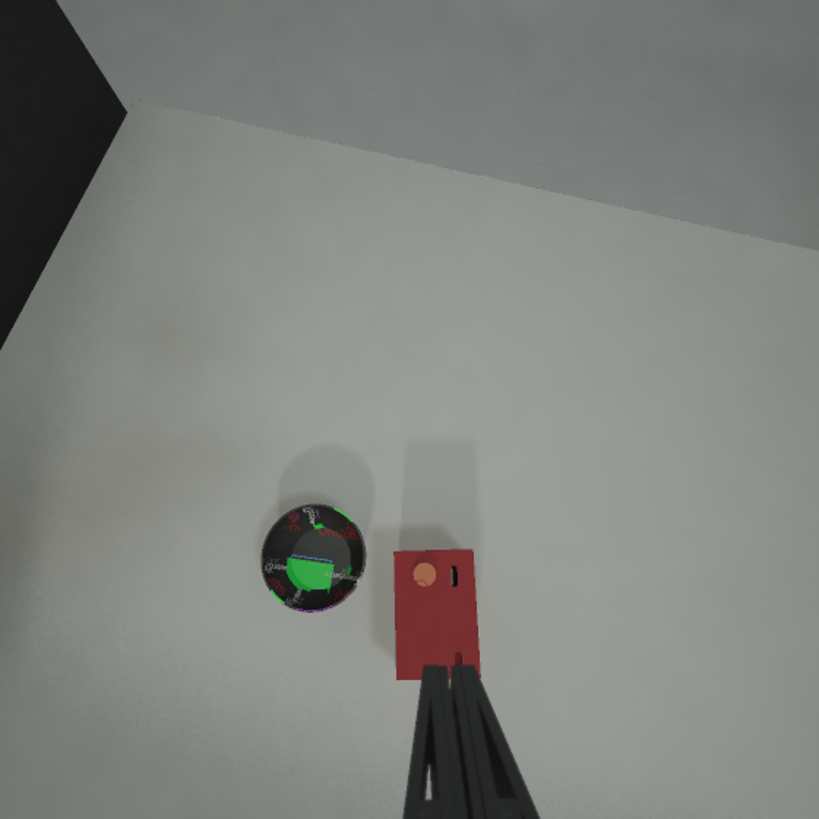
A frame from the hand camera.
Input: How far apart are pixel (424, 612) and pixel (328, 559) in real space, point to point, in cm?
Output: approx. 11 cm
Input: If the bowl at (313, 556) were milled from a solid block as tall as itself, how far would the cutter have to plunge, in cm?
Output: approx. 4 cm
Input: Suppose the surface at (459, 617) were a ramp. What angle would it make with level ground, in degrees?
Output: approx. 0°
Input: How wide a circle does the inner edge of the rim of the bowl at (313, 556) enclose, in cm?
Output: approx. 8 cm
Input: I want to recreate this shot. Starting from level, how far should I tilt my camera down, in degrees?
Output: approx. 73°
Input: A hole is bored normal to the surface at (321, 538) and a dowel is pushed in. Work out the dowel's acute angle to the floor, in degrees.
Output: approx. 90°
